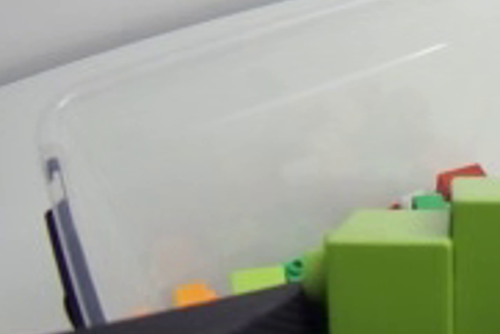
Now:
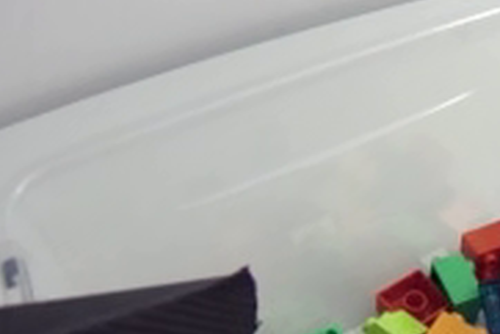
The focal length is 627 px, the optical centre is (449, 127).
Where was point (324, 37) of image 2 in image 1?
[324, 3]
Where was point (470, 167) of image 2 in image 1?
[444, 112]
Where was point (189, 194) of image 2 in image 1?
[199, 117]
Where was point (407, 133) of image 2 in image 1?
[386, 77]
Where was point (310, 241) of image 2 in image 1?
[300, 168]
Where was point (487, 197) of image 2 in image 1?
[462, 142]
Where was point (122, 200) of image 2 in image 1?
[144, 119]
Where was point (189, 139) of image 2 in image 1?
[202, 70]
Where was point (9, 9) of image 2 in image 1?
out of view
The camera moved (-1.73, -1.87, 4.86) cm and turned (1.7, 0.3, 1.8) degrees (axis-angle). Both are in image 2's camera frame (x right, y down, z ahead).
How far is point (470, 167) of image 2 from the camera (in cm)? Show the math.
In image 1: (444, 112)
Lens distortion: small
With the camera's turn undone = (444, 112) rotated by (-1.7, -0.3, -1.8) degrees = (441, 131)
Disparity in y = 131 - 167 = -36 px
Pixels from centre = 131 - 127 = 4 px
Depth = (focal length · move down - pixels from centre · move ahead) / disparity = (627 · (-1.87) - 4 · 4.86) / (-36) = (-1172.49 - 19.44) / (-36) = -1191.93 / (-36) = 33.1 cm
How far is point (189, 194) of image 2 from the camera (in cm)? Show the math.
In image 1: (199, 117)
Lens distortion: too large to triangulate
Depth ≈ 22.9 cm
